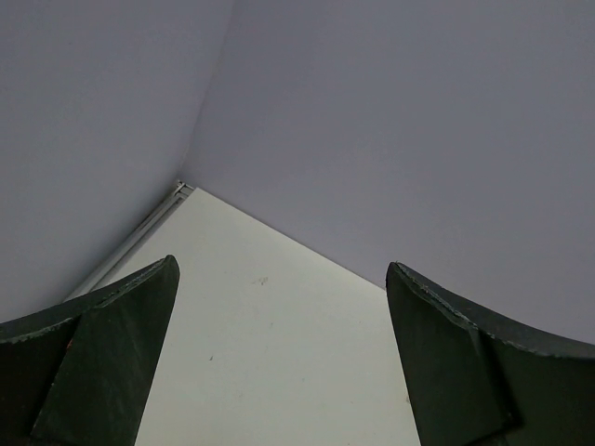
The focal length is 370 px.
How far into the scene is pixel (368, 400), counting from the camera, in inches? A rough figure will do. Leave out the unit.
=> 28
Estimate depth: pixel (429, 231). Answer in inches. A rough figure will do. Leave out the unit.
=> 32
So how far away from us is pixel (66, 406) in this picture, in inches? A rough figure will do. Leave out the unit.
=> 3
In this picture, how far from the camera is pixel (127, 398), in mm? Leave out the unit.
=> 107
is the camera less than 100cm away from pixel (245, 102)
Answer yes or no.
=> Yes
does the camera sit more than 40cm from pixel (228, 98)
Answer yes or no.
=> Yes
